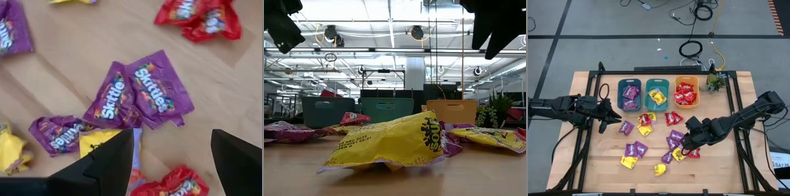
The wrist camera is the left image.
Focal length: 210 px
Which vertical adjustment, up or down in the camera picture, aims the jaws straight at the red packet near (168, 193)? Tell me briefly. Shift down.
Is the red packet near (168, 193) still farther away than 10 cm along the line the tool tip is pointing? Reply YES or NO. NO.
